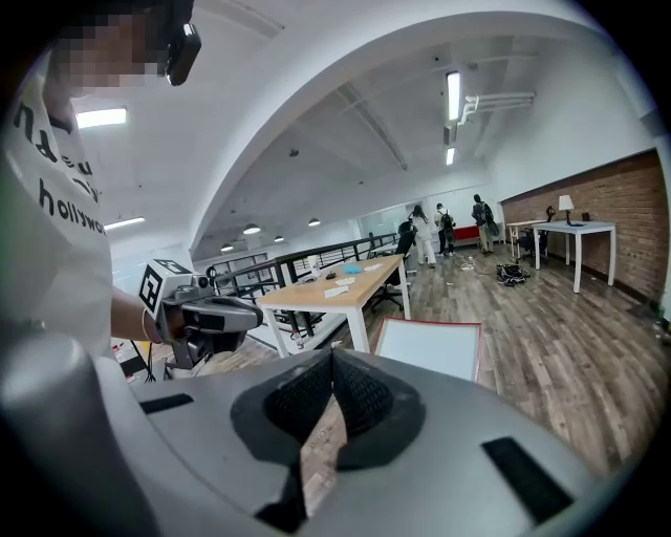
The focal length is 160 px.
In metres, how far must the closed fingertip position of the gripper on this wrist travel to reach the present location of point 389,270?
1.013

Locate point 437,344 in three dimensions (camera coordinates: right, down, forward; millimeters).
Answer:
(355, 255, 461)

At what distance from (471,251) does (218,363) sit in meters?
6.476

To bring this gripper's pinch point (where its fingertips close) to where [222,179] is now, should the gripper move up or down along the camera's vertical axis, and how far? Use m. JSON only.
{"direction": "up", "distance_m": 1.190}

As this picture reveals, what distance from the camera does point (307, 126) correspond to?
2.341 meters

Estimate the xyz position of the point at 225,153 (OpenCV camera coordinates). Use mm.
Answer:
(-1335, -1436, 1448)

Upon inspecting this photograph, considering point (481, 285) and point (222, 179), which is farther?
point (481, 285)

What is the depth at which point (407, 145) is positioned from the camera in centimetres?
353.0

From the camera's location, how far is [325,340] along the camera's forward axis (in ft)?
5.566

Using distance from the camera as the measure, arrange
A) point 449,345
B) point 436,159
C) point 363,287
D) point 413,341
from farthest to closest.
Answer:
1. point 436,159
2. point 363,287
3. point 413,341
4. point 449,345

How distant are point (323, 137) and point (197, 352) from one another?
13.002 feet

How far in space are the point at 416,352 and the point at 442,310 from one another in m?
1.512

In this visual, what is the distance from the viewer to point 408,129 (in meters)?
2.830

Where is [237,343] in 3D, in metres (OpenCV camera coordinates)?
(-0.145, 0.109, 0.203)

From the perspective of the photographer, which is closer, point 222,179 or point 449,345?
point 449,345

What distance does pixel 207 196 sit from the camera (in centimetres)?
204.4

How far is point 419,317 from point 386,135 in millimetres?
4001

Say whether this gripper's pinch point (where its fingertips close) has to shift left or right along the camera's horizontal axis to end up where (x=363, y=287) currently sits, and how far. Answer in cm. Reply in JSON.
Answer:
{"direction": "right", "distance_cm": 14.0}

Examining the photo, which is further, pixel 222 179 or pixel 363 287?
pixel 222 179

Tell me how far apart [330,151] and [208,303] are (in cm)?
435.5

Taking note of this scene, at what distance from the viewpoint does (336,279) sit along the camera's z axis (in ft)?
3.556

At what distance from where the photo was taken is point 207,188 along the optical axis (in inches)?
78.28

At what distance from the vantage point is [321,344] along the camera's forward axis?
5.351 feet

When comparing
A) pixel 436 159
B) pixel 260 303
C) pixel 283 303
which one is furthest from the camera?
pixel 436 159

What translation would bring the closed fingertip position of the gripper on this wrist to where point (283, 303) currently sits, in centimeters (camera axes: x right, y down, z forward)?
(-29.0, 13.9, 77.7)

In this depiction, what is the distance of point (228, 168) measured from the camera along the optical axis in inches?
57.28

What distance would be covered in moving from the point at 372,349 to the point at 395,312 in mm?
750
